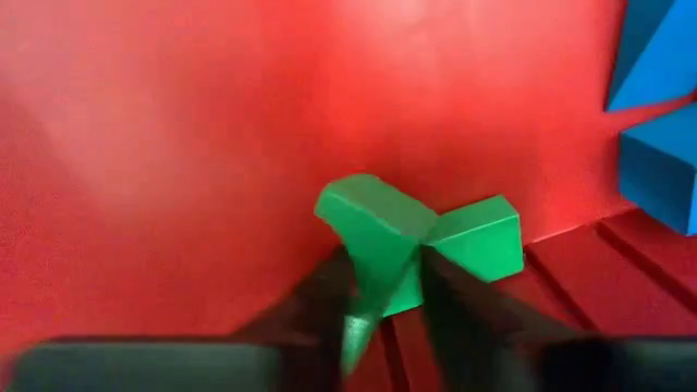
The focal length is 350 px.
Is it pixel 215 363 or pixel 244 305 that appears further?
pixel 244 305

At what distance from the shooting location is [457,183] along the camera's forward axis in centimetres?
12.4

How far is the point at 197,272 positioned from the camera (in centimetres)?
13.5

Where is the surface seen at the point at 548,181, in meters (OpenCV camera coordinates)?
(0.070, -0.006, 0.125)

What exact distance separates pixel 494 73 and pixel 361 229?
63 millimetres

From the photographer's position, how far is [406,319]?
0.115 meters

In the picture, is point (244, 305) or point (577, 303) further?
point (244, 305)

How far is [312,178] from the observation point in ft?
0.393

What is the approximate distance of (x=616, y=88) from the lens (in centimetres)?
10.8

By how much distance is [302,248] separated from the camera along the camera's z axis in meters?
0.133

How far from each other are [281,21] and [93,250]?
0.107m

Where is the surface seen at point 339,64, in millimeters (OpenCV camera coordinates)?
(-4, -39, 103)

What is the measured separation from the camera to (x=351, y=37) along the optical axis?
10.0cm

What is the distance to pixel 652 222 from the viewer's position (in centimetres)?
12.0

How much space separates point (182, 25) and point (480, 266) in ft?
0.372

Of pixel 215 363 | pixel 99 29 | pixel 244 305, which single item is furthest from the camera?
pixel 244 305

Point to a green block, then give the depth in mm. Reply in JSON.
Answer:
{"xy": [375, 235], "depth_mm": 96}

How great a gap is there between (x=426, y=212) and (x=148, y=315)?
118 mm
